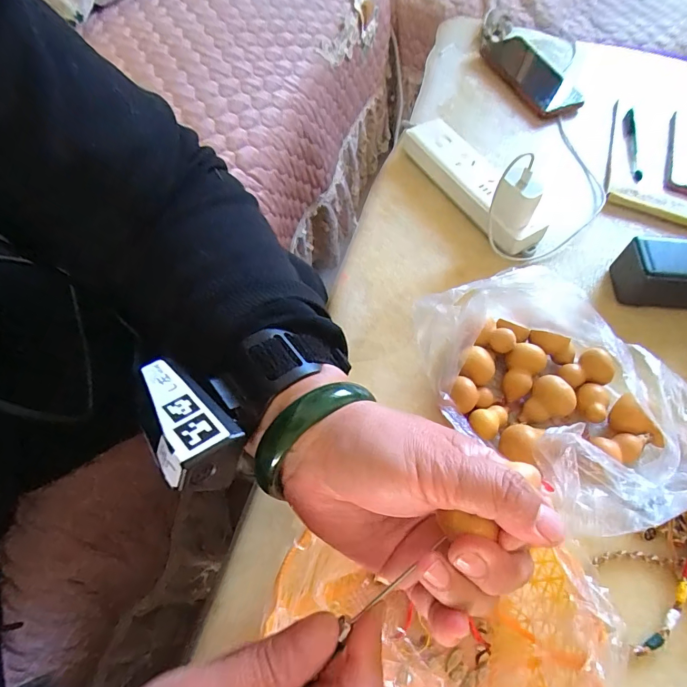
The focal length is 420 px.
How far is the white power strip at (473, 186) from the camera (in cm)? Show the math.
Opposite edges: (415, 126), (535, 247)
True size across the line of sight ≈ 19.5 cm
Size in the image = √((535 − 415)² + (247 − 126)²) = 170 px
Distance = focal length × true size / size in the image = 420 × 19.5 / 170 = 48.2 cm
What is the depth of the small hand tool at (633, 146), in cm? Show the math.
Opposite edges: (626, 111), (636, 184)
True size across the line of sight ≈ 9.8 cm
Size in the image = √((636 − 626)² + (184 − 111)²) = 74 px
Distance = focal length × true size / size in the image = 420 × 9.8 / 74 = 55.6 cm
